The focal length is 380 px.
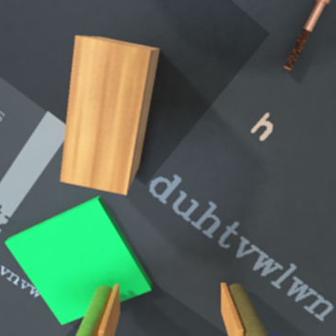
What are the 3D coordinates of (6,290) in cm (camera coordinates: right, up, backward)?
(-7.4, -5.6, -17.2)

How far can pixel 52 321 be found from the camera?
176mm

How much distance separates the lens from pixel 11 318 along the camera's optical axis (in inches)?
6.95

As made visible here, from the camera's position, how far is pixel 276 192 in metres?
0.148

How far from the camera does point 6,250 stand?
165 mm

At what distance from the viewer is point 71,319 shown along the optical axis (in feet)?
0.556

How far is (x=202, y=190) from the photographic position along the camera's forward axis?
0.491 ft

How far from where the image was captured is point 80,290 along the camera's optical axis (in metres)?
0.164

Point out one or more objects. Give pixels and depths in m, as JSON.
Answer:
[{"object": "tile", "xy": [79, 260], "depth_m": 0.159}, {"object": "bolt", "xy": [306, 32], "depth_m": 0.126}, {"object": "block", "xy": [108, 112], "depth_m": 0.113}]

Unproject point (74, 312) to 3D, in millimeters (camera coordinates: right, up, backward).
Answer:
(-42, -65, -168)

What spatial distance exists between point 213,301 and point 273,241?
3.8 centimetres

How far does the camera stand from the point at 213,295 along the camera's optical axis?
0.541 ft
